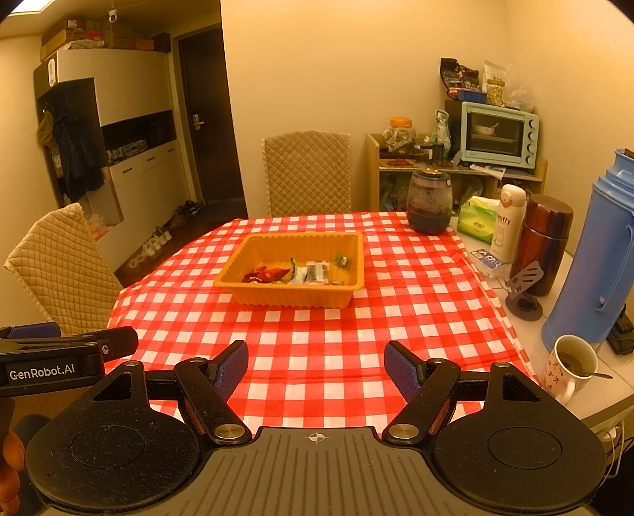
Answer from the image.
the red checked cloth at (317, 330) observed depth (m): 0.508
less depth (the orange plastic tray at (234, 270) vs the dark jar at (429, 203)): orange plastic tray
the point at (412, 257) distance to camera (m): 0.677
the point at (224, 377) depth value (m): 0.096
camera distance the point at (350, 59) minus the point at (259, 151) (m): -0.310
